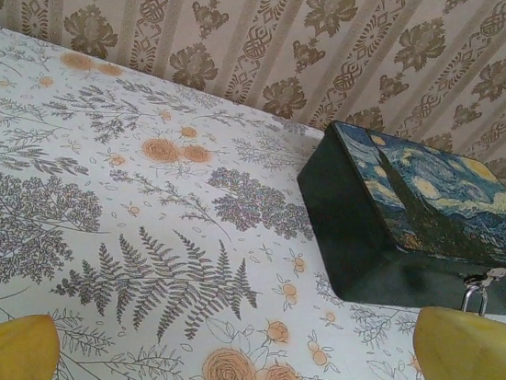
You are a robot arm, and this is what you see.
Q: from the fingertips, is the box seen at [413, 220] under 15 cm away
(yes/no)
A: no
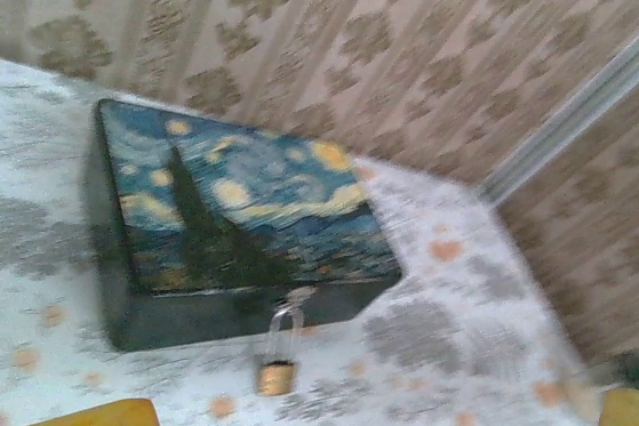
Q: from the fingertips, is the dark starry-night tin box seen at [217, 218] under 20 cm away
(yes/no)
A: no
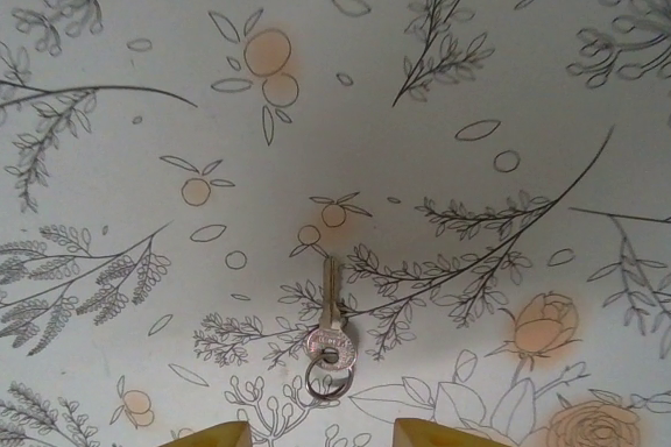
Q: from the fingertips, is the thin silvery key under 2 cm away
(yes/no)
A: no
